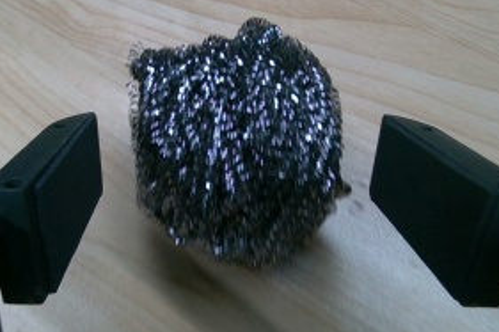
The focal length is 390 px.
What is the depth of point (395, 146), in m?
0.089
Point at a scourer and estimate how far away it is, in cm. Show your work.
Location: (235, 110)
Endpoints: (135, 153), (340, 134)
Apparent size = √((340 - 135)² + (153 - 134)²) = 206 px
True size ≈ 5.2 cm
Distance = focal length · true size / apparent size = 390 · 5.2 / 206 = 9.8 cm
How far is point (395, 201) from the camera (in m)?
0.089
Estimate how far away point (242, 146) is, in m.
0.091
